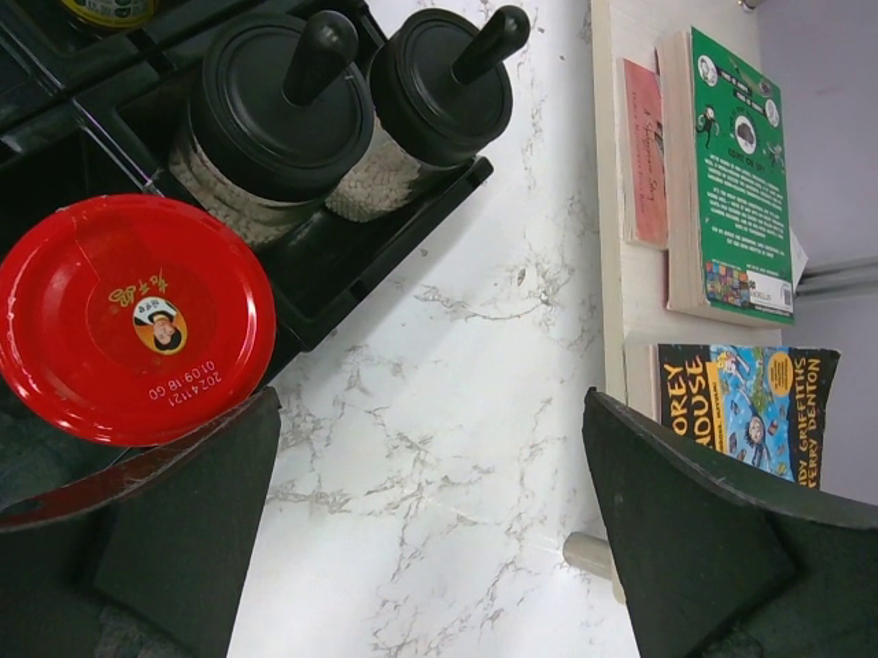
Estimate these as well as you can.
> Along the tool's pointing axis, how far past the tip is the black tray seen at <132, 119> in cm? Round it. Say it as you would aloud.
Eleven centimetres
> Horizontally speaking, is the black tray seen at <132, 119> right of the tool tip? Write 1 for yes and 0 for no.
0
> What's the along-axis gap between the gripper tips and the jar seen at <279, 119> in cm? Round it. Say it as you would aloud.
Nine centimetres
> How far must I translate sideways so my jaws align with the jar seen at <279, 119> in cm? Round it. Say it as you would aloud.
Left five centimetres
